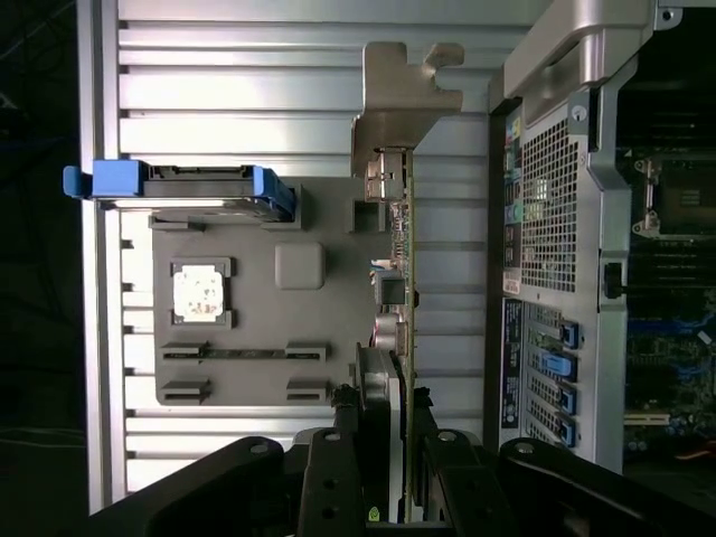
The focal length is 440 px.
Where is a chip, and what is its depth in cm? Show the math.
Pixel: (203, 293)
Opposite edges: (199, 265), (199, 322)
Apparent size = 322 - 265 = 57 px
Actual size ≈ 5.1 cm
Distance = focal length * actual size / apparent size = 440 * 5.1 / 57 = 39.4 cm
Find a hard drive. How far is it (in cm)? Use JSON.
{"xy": [185, 182], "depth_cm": 25.2}
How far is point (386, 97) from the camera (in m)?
0.120
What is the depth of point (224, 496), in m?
0.088
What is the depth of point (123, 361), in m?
0.414
